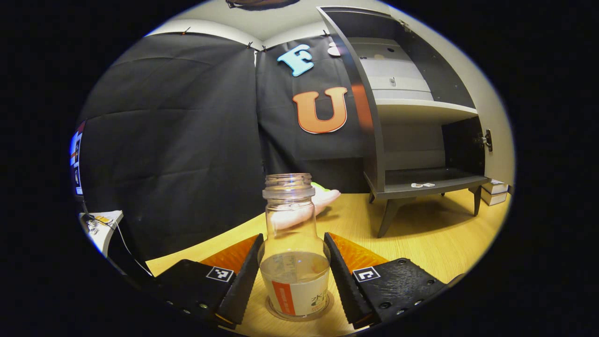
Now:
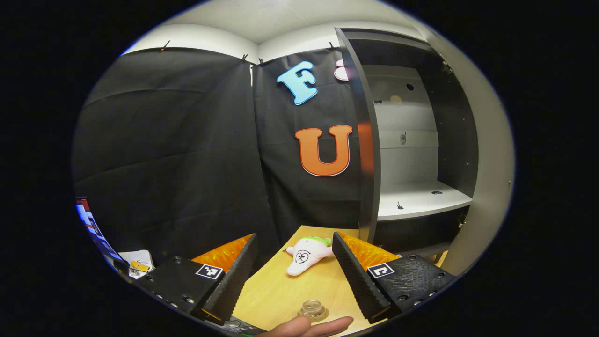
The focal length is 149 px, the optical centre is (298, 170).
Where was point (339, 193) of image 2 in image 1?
[339, 150]
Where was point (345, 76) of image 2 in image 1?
[337, 53]
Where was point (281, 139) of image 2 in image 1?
[279, 103]
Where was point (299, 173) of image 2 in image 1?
[296, 133]
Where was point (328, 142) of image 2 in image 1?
[324, 102]
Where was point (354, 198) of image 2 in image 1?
[353, 155]
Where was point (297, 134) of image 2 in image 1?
[295, 97]
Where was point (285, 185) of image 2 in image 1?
[281, 147]
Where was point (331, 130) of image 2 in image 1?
[327, 91]
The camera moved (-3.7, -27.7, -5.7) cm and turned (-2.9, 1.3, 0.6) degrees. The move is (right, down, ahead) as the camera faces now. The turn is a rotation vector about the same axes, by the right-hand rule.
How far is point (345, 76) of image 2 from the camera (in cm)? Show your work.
Same point in image 1: (337, 53)
Lens distortion: too large to triangulate
Estimated depth ≈ 65.5 cm
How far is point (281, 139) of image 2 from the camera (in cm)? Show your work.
Same point in image 1: (279, 103)
Lens distortion: too large to triangulate
Estimated depth ≈ 81.3 cm
